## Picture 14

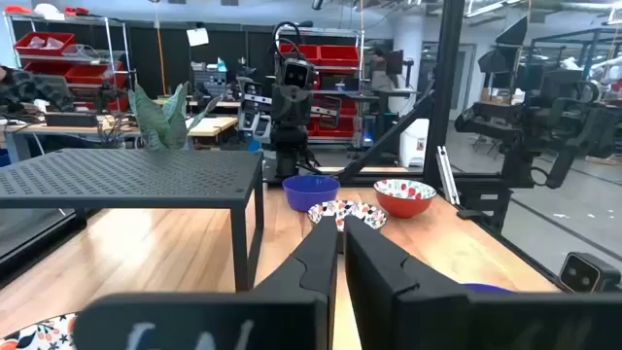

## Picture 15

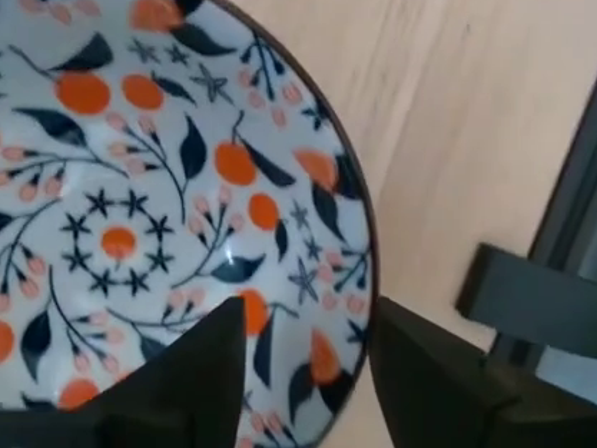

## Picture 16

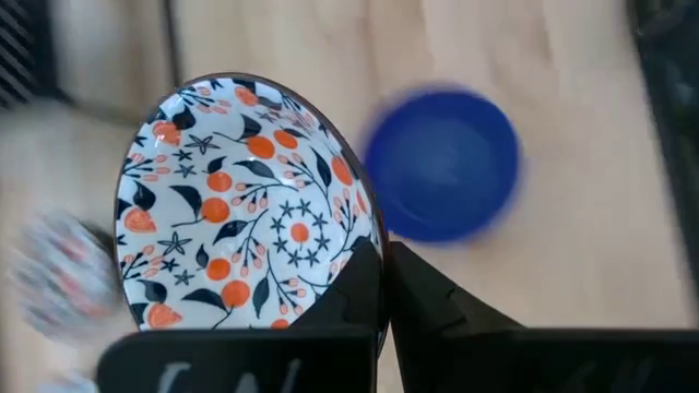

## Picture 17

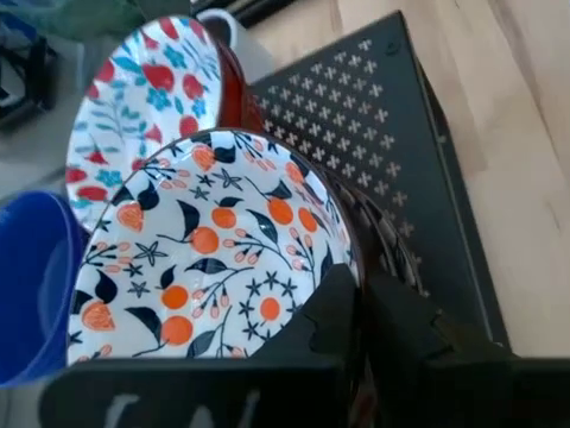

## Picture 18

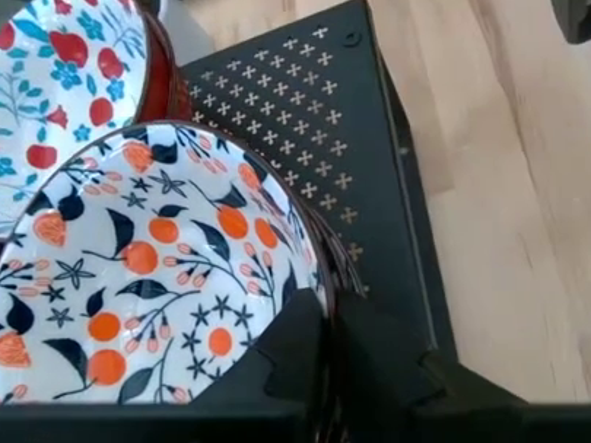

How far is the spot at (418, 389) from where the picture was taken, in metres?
0.06
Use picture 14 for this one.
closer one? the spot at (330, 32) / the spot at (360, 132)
spot at (330, 32)
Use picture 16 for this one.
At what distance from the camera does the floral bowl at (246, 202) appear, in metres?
0.16
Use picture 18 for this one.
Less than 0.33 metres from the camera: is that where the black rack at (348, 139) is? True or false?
True.
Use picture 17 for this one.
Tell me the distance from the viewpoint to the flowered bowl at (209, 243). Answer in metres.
0.17
